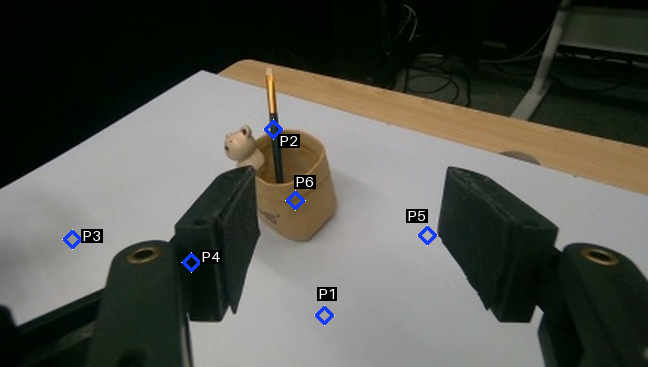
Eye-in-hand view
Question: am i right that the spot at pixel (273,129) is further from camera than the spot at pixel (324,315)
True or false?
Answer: True.

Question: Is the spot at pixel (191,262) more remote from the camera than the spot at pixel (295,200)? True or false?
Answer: False.

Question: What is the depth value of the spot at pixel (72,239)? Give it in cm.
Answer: 36.8 centimeters.

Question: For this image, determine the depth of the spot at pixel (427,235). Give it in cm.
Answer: 29.5 centimeters.

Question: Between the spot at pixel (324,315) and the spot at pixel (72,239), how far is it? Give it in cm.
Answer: 30.4 centimeters.

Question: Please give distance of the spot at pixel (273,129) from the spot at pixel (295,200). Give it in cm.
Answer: 7.3 centimeters.

